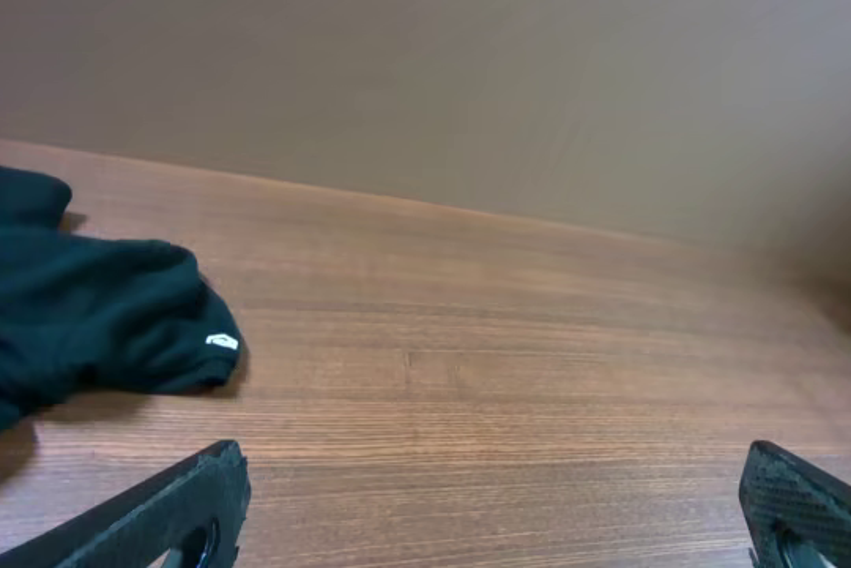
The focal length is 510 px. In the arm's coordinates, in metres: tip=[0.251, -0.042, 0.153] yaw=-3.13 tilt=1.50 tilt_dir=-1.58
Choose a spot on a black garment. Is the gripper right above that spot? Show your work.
Black garment: at (114, 321)
Where the gripper would land: below the image
Error right in the image ~ -0.183 m
Error up in the image ~ 0.165 m
Image right, in the arm's axes = (cos(yaw), sin(yaw)) = (cos(-3.13), sin(-3.13)) = (-1.000, -0.012)
Image up, in the arm's axes = (-sin(yaw), cos(yaw)) = (0.012, -1.000)
Move = error right * image right + error up * image up = -0.183 * (-1.000, -0.012) + 0.165 * (0.012, -1.000) = (0.185, -0.163) m
Target = tip + move = (0.251, -0.042) + (0.185, -0.163) = (0.436, -0.205) m
Distance to move = sqrt(0.185**2 + (-0.163)**2) = 0.247 m
Lined up (within 0.02 m)? 0.247 >= 0.02, so no
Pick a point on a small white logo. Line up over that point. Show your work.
Small white logo: at (219, 340)
Where the gripper would land: below the image
Error right in the image ~ -0.138 m
Error up in the image ~ 0.191 m
Image right, in the arm's axes = (cos(yaw), sin(yaw)) = (cos(-3.13), sin(-3.13)) = (-1.000, -0.012)
Image up, in the arm's axes = (-sin(yaw), cos(yaw)) = (0.012, -1.000)
Move = error right * image right + error up * image up = -0.138 * (-1.000, -0.012) + 0.191 * (0.012, -1.000) = (0.140, -0.189) m
Target = tip + move = (0.251, -0.042) + (0.140, -0.189) = (0.391, -0.231) m
Distance to move = sqrt(0.140**2 + (-0.189)**2) = 0.235 m
Lined up before the move (within 0.02 m)? 0.235 >= 0.02, so no
